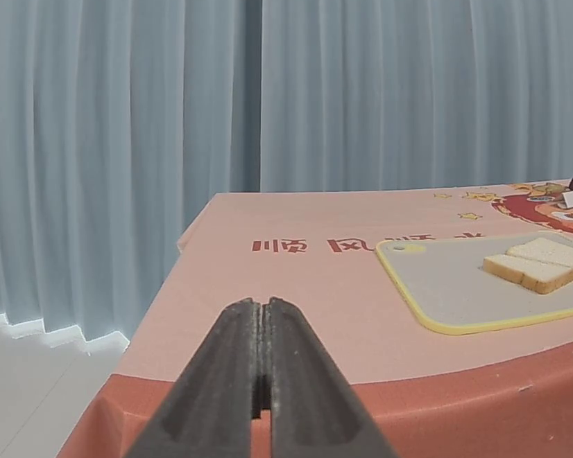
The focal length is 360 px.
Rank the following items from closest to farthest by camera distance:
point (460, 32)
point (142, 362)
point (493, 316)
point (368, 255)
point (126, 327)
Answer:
point (142, 362)
point (493, 316)
point (368, 255)
point (460, 32)
point (126, 327)

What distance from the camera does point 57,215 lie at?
4.139ft

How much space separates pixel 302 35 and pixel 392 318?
1102mm

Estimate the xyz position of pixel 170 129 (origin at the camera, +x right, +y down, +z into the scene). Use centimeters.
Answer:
(-39.4, -32.7, 116.2)

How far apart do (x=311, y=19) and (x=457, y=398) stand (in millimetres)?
1210

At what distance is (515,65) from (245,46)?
1055 millimetres

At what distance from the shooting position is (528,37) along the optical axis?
1.185 metres

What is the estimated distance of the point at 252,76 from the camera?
113.9cm

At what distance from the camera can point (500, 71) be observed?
1209mm

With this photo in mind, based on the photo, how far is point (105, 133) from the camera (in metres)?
1.189

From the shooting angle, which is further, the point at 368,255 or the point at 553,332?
the point at 368,255

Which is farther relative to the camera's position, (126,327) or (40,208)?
(126,327)

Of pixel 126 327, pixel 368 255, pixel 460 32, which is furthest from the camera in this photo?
pixel 126 327

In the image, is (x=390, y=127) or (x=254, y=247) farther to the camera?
(x=390, y=127)

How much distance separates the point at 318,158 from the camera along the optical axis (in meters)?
1.242

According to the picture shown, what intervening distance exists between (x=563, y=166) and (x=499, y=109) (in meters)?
0.433

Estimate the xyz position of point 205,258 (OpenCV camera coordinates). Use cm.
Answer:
(-9.0, 3.5, 41.0)

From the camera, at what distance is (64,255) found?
1.321m

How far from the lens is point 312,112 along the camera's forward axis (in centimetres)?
119.8

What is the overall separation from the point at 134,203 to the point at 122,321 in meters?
0.508

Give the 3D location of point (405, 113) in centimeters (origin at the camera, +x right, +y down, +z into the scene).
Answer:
(43.2, -39.5, 122.2)

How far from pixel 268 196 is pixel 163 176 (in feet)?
2.124

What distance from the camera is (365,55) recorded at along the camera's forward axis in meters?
1.162
